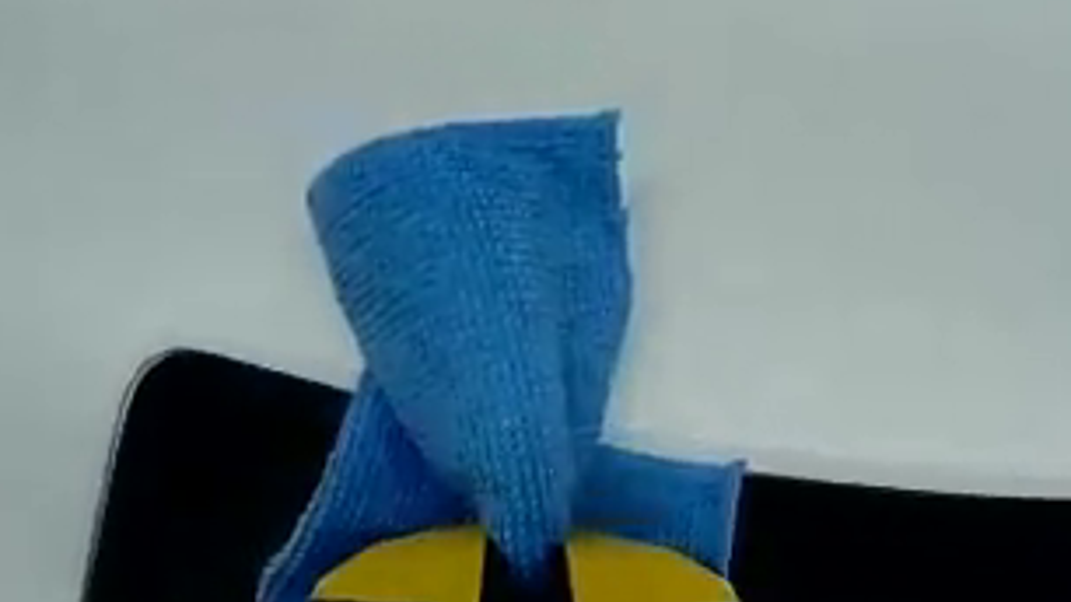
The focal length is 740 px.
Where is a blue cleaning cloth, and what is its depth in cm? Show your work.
Location: (470, 239)
Edges: (442, 126), (502, 556)
Span in pixels = sqrt((502 - 442)^2 + (556 - 126)^2) = 434 px
Physical span: about 6.8 cm
Depth = focal length * physical span / span in pixels = 740 * 6.8 / 434 = 11.6 cm
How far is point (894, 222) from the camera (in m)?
0.14
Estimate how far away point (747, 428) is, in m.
0.13
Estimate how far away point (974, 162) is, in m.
0.14
